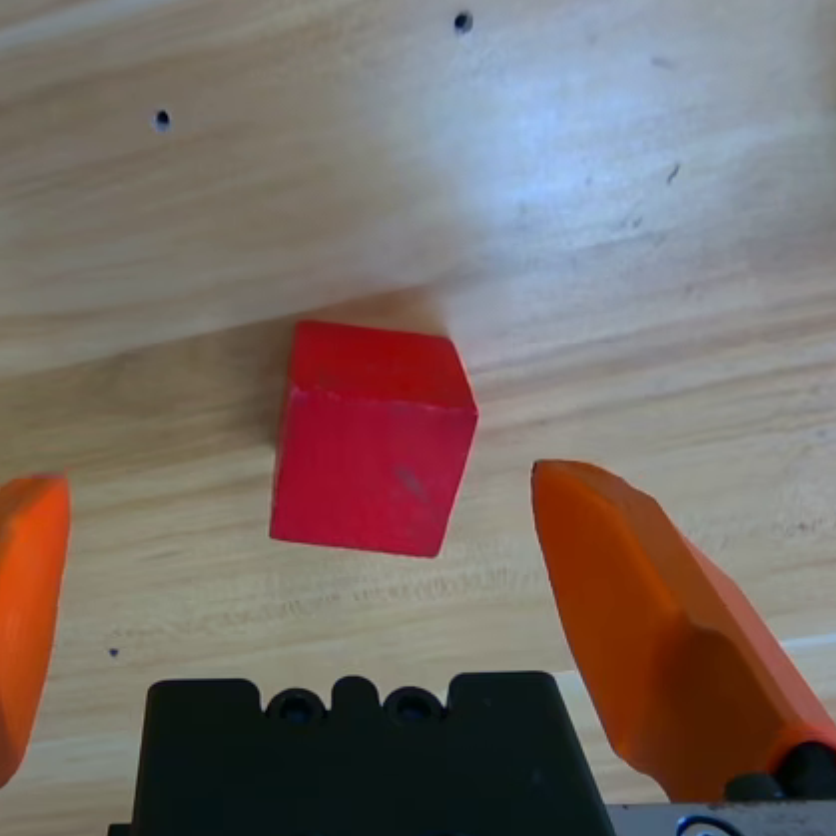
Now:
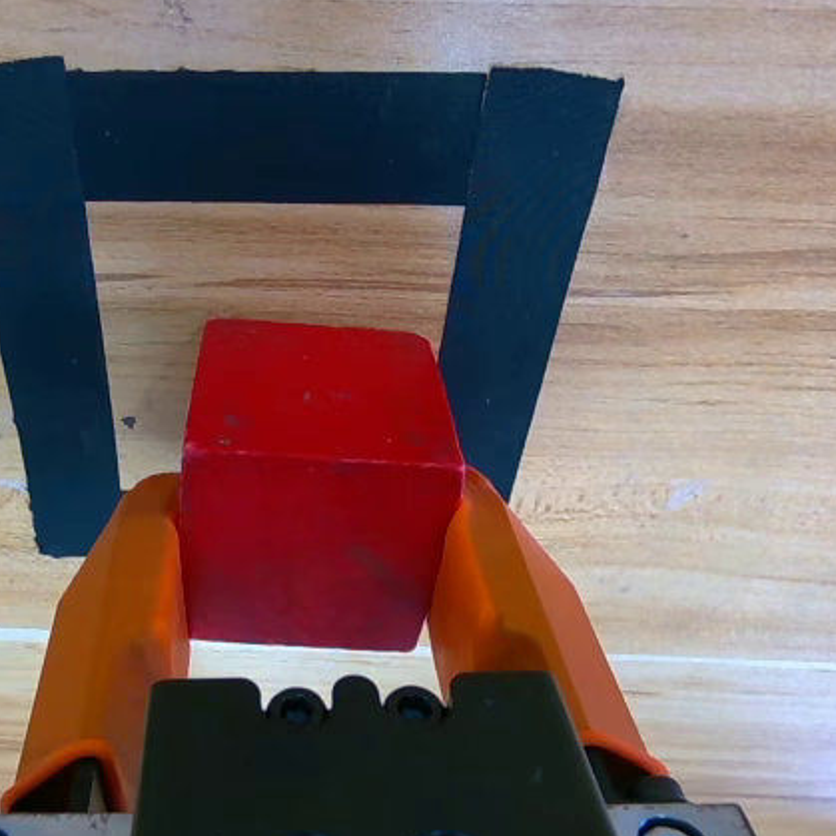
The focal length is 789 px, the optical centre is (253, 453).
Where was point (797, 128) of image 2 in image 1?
out of view
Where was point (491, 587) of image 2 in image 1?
on the gripper
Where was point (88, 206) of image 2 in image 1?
out of view
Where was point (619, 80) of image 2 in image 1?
out of view
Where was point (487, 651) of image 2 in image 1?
on the gripper
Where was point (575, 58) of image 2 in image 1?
out of view
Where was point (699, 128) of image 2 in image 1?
out of view
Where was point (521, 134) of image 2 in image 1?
out of view
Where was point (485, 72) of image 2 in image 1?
out of view
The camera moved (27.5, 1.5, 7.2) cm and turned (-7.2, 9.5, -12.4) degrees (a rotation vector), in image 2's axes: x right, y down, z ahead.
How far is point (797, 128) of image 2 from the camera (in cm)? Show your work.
Same point in image 1: out of view, so can't triangulate
Depth ≈ 11.7 cm
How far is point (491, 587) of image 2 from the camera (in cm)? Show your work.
Same point in image 1: it moves with the camera, so can't triangulate
Depth ≈ 10.7 cm
